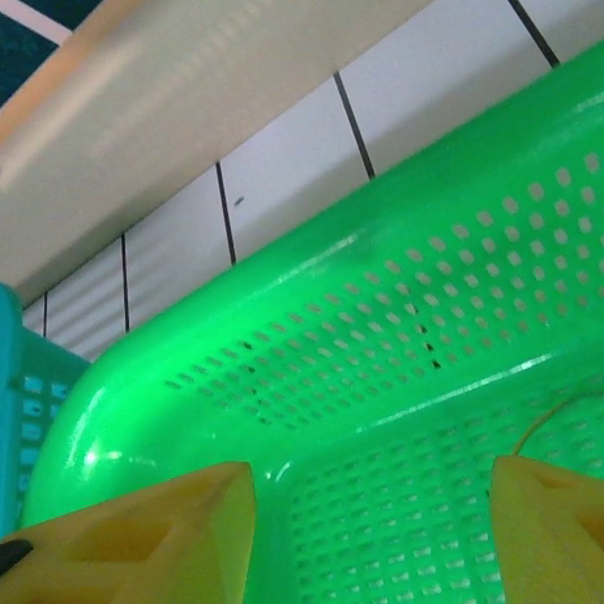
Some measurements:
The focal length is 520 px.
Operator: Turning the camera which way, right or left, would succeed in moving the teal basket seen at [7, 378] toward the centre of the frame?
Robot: left
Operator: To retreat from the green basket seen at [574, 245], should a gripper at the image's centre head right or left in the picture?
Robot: left
